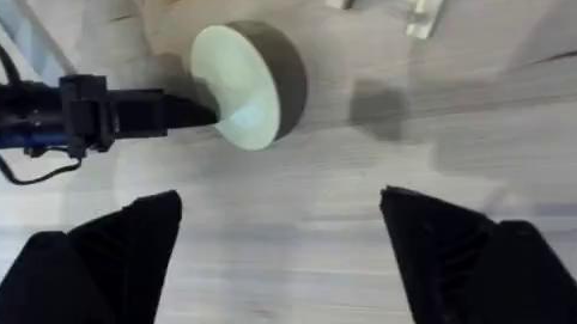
**Estimate how far from the lens the spot at pixel (339, 321) is. (Unit: centimeters) Tell me briefly.**
44.7 centimetres, roughly.

**Tell me how far into the scene the spot at pixel (105, 147) sits, measured from the camera. (Unit: centimeters) Tell me briefly.**
Roughly 36.9 centimetres from the viewpoint.

**What's the range from the camera to the spot at pixel (415, 80) (centimeters)? Tell me briefly.**
Looks like 35.3 centimetres.

**depth of the spot at pixel (444, 197)
(Unit: centimeters) Tell me briefly.**
Maybe 37.0 centimetres.

**So how far away from us is the spot at pixel (553, 148) in this picture (centimeters)? Tell me briefly.**
33.0 centimetres or so.

**So how far away from us is the spot at pixel (267, 53) in this picture (centimeters)? Tell me briefly.**
Depth: 37.5 centimetres.

**the camera and the spot at pixel (439, 124) less than 17 centimetres apart? Answer yes or no.**
No.

**I'm wondering how far the spot at pixel (415, 80) is from the spot at pixel (553, 148). (Unit: centimeters) Tell me briefly.**
I get 11.2 centimetres.

